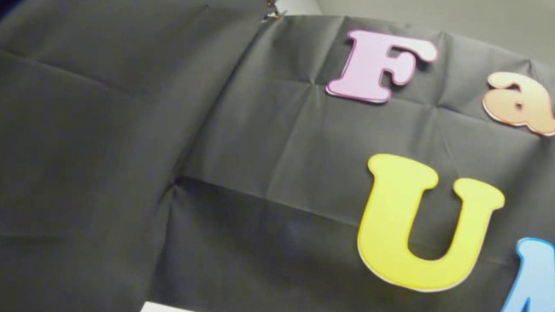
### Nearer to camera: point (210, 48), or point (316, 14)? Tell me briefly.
That's point (210, 48).

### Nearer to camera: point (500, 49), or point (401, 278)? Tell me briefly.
That's point (401, 278).

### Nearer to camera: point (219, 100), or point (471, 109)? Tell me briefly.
That's point (471, 109).

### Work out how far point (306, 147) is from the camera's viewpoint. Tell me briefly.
736 mm, roughly.

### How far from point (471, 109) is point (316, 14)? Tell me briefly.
roughly 770 mm

